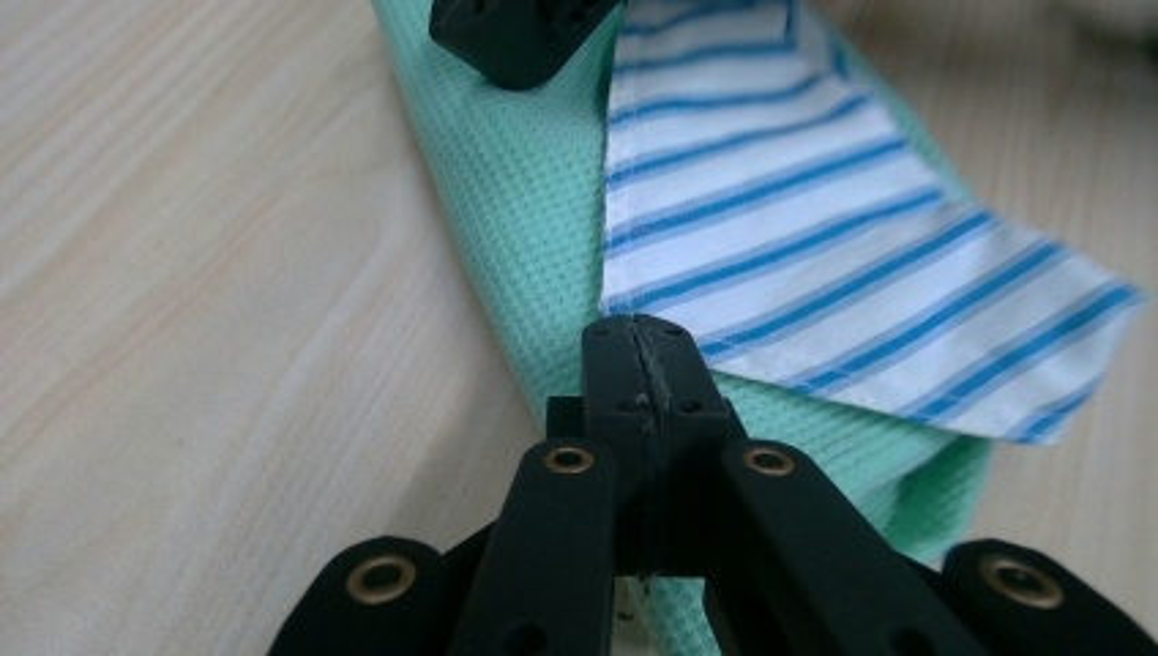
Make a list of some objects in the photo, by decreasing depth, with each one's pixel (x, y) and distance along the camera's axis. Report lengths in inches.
1. blue striped white cloth: [763, 203]; 5.8 in
2. green towel: [517, 176]; 5.2 in

